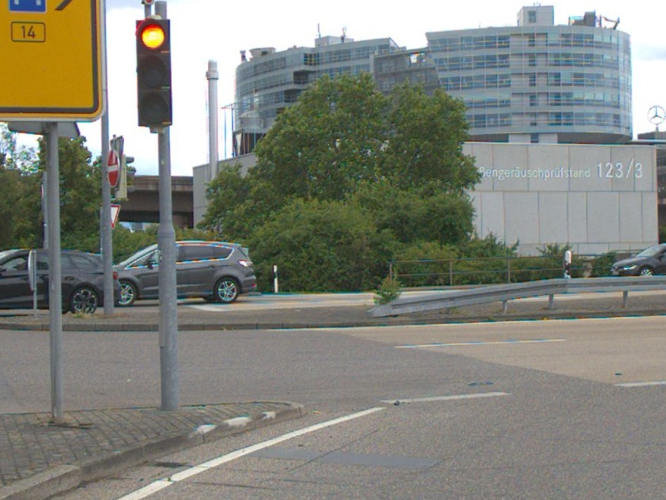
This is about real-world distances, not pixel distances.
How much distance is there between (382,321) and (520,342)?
192 inches

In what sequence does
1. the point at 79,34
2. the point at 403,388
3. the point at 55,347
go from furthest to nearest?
the point at 55,347 → the point at 403,388 → the point at 79,34

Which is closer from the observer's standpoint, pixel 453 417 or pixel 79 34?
pixel 79 34

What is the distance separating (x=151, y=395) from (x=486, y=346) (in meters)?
7.35

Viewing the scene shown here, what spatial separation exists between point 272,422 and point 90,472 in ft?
10.8

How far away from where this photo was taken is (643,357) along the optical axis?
17.5m

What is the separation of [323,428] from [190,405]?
1.66 meters

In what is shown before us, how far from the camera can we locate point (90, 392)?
45.0ft

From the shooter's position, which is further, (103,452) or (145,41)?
(145,41)

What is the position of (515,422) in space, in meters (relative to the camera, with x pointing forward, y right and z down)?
(11.08, 1.62, 1.45)

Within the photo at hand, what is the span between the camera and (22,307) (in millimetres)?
27356

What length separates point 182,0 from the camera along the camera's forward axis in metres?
10.6

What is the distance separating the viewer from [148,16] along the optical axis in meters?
10.7

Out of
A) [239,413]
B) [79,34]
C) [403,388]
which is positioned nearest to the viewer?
[79,34]

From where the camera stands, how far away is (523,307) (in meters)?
27.5

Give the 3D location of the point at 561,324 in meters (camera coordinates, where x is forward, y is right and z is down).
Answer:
(24.10, 4.40, 1.37)

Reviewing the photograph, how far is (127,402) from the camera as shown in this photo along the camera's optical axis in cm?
1291

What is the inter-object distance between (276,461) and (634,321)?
1718cm

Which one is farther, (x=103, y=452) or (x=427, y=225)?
(x=427, y=225)

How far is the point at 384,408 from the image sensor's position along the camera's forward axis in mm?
12267

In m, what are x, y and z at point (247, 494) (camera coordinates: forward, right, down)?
(7.56, -0.52, 1.41)

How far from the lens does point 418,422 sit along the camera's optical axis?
36.7ft

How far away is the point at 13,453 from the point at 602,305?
2147 centimetres
